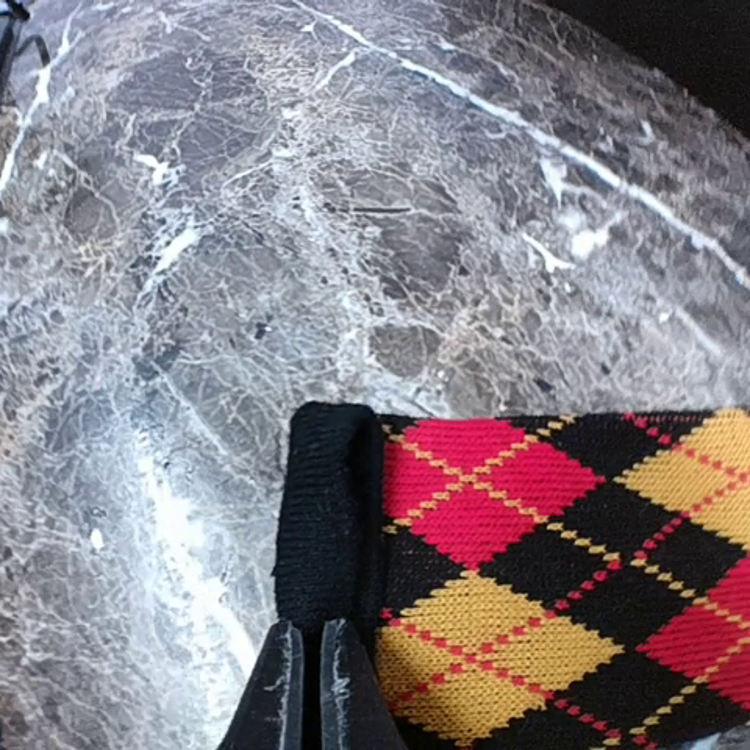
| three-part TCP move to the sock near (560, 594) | Right: 48 millimeters, up: 10 millimeters, forward: 1 millimeter. |
